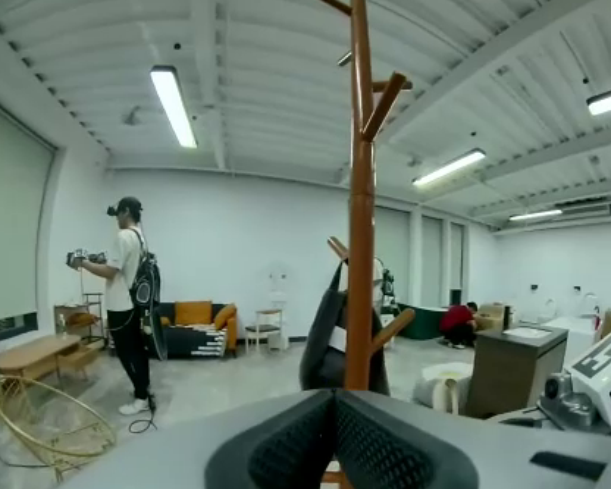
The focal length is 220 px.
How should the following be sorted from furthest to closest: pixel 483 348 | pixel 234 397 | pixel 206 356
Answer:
pixel 206 356
pixel 234 397
pixel 483 348

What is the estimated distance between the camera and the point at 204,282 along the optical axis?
170.38 inches

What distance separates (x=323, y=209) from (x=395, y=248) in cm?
213.1

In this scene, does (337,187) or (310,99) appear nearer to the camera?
(310,99)

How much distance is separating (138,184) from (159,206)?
0.71 metres

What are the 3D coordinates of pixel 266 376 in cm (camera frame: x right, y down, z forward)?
(-60.7, 187.5, 284.1)

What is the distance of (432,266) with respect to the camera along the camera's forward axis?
5294 mm

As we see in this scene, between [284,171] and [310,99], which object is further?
[284,171]

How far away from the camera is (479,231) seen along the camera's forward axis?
5.46 m

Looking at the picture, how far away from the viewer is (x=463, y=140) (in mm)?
3050

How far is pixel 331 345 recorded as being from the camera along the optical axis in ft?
1.30

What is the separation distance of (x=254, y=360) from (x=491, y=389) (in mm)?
3414

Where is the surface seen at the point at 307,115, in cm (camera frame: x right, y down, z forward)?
(-0.3, -195.1, 321.2)

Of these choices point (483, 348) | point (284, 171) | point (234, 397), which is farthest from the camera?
point (284, 171)

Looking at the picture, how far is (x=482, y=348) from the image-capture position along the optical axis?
1.52 meters

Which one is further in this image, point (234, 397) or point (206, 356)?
point (206, 356)

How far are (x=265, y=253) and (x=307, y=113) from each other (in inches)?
107.44

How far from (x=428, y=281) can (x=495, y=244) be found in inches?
112.00

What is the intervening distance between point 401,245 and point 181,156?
5490 millimetres

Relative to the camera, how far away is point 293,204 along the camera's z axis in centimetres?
495.3

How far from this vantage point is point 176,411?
1.85m

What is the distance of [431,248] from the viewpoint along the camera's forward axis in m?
5.36

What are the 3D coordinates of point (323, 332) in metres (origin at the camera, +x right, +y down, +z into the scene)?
(0.033, 0.167, 0.398)
